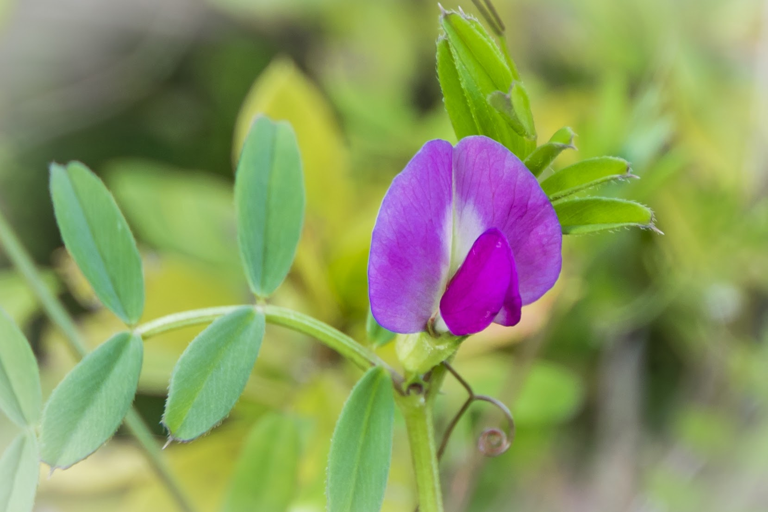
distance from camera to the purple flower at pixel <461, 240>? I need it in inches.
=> 3 inches
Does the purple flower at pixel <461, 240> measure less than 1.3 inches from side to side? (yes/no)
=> yes
